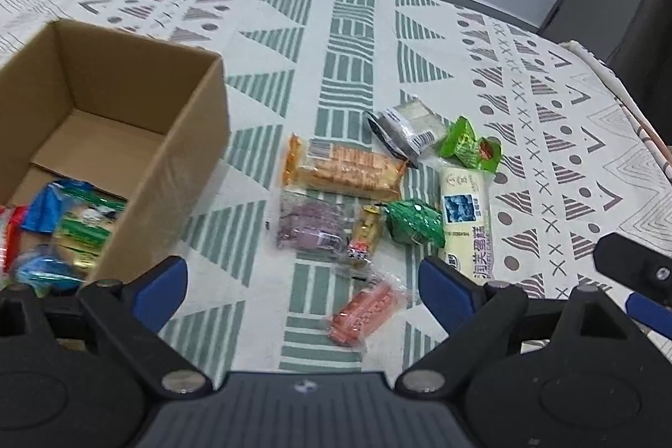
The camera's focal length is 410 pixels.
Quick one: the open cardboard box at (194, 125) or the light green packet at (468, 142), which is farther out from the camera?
My answer is the light green packet.

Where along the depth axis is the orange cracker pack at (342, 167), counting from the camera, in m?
About 0.328 m from the camera.

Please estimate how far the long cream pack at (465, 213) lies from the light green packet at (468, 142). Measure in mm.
I'd say 81 mm.

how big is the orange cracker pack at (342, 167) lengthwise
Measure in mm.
I'd put the orange cracker pack at (342, 167) at 97 mm.

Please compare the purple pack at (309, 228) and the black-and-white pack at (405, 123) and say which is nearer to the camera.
The purple pack is in front.

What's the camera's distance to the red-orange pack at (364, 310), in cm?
Maybe 25.2 cm.

